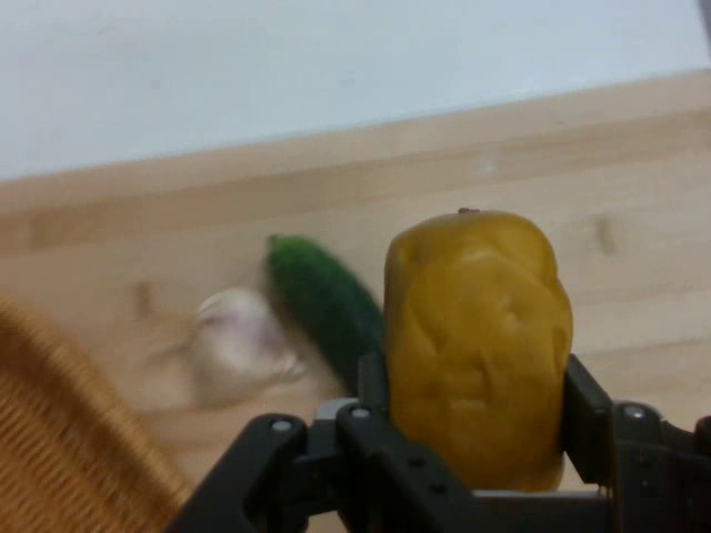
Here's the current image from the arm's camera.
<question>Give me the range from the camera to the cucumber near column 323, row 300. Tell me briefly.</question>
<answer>Close to 33.6 centimeters.</answer>
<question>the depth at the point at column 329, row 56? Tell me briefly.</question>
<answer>Depth: 39.8 centimeters.</answer>
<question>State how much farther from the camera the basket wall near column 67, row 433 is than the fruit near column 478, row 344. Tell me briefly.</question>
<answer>Just about 21.0 centimeters.</answer>
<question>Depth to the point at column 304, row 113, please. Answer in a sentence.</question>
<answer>The depth is 39.3 centimeters.</answer>
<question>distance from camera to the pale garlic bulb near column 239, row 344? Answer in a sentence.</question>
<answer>I'd estimate 33.4 centimeters.</answer>
